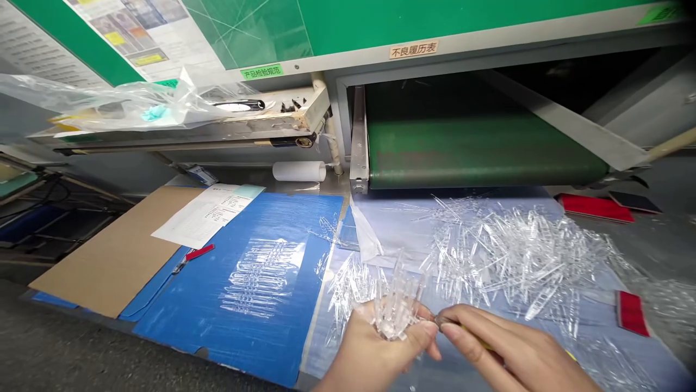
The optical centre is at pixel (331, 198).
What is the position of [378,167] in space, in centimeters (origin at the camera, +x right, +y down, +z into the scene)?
(11.0, -9.4, 39.7)

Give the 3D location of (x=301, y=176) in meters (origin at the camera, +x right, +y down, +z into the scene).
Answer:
(-0.095, -0.091, 0.553)

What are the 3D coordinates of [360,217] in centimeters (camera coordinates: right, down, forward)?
(7.7, 6.8, 45.3)

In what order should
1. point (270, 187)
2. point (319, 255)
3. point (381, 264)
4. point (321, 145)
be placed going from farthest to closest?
point (270, 187), point (321, 145), point (319, 255), point (381, 264)

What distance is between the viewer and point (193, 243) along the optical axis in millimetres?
497

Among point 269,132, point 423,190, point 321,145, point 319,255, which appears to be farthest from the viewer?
point 321,145

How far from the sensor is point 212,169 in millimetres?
696

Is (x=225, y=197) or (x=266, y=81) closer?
(x=266, y=81)

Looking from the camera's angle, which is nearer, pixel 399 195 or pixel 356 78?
pixel 356 78

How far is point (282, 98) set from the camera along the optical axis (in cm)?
39.9

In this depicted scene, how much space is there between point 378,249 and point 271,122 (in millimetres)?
392

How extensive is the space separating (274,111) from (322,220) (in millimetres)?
355

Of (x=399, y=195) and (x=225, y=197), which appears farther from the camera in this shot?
(x=225, y=197)

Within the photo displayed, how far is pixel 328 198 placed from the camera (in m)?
0.535

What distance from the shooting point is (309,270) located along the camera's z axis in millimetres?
391

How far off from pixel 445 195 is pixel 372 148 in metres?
0.258

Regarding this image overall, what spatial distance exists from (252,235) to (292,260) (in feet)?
0.518

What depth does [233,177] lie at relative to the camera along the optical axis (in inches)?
26.69

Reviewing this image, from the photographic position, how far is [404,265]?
36.1 centimetres

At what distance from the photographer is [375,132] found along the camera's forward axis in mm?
484

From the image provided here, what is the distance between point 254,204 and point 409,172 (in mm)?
478

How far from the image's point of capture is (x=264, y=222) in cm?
50.6

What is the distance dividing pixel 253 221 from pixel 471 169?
22.81 inches
